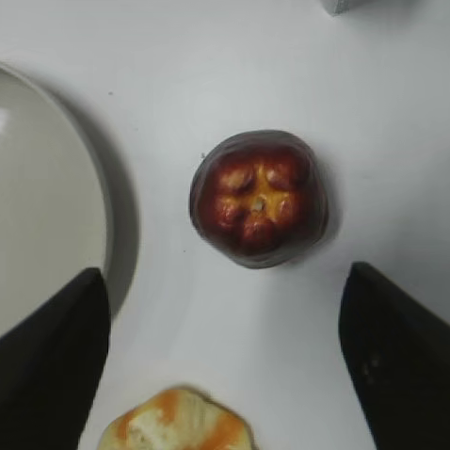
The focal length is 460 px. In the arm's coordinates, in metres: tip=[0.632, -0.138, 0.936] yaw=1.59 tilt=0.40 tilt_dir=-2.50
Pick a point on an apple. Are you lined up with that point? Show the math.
Apple: at (257, 198)
Spot straight below the gripper: (266, 248)
Gap right in the image ≈ -0.005 m
Gap up in the image ≈ 0.022 m
Image right, in the arm's axes = (cos(yaw), sin(yaw)) = (cos(1.59), sin(1.59)) = (-0.019, 1.000)
Image up, in the arm's axes = (-sin(yaw), cos(yaw)) = (-1.000, -0.019)
Move = gap right × image right + gap up × image up = -0.005 × (-0.019, 1.000) + 0.022 × (-1.000, -0.019) = (-0.022, -0.005) m
Target = tip + move = (0.632, -0.138) + (-0.022, -0.005) = (0.610, -0.143) m
Length of the move = √((-0.022)² + (-0.005)²) = 0.023 m
Lined up (within 0.02 m)? 0.023 ≥ 0.02, so no
